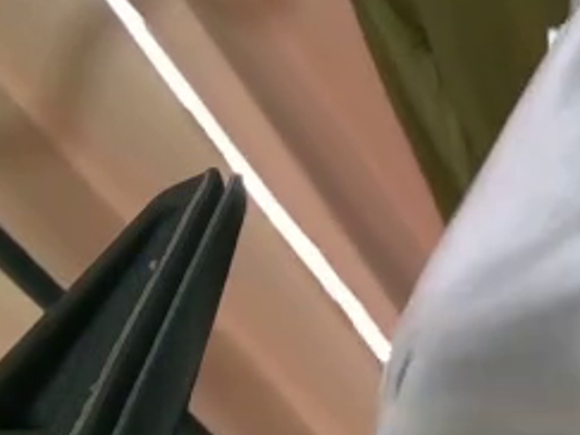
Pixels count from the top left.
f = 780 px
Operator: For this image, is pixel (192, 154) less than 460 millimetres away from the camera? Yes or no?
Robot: no
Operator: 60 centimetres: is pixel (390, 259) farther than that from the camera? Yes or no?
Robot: yes
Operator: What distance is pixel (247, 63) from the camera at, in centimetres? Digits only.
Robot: 73.0
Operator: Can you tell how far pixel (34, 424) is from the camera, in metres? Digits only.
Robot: 0.107
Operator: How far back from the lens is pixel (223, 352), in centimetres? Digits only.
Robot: 89.5
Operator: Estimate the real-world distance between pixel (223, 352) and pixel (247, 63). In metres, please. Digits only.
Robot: 0.332
